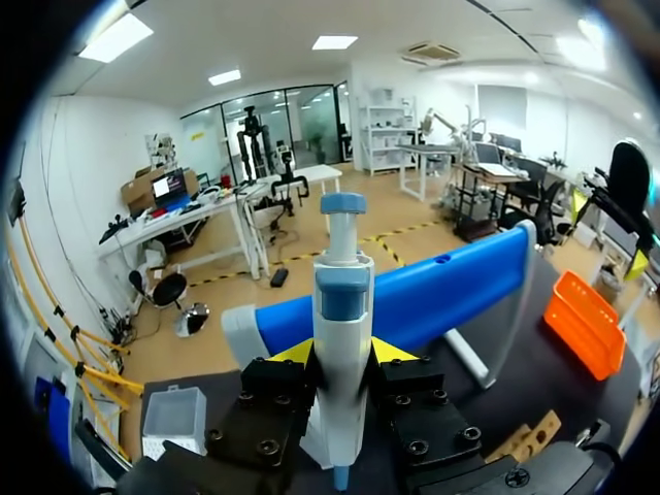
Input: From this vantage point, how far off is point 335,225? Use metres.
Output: It's about 0.09 meters away.
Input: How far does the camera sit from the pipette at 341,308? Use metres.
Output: 0.08 meters or so.
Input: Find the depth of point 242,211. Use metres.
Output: Approximately 1.46 meters.
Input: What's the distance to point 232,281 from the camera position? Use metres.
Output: That's 1.82 meters.
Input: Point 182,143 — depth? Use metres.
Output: It's about 3.66 meters away.
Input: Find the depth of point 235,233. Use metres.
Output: 2.62 meters, roughly.
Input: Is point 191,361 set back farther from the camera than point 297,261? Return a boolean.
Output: False
